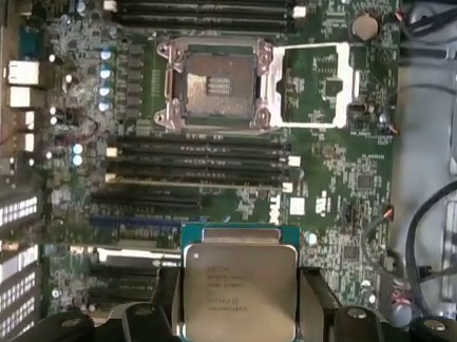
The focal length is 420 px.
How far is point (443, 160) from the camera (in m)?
0.354
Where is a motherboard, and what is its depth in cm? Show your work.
Location: (214, 97)
Opposite edges: (42, 140), (392, 140)
Size in pixels = 392 - 42 = 350 px
Physical size ≈ 28.7 cm
Depth = focal length · physical size / size in pixels = 420 · 28.7 / 350 = 34.4 cm
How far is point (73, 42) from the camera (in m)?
0.343
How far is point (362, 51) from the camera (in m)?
0.337
